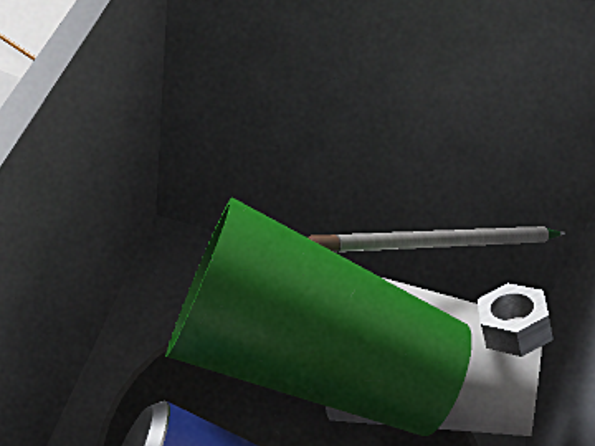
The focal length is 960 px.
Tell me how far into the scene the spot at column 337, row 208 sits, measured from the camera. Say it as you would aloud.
Twenty-two inches.

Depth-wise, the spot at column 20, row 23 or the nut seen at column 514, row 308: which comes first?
The nut seen at column 514, row 308.

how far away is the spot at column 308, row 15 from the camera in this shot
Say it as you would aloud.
Eighteen inches.

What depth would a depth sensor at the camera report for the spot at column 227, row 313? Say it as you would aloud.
Fourteen inches.

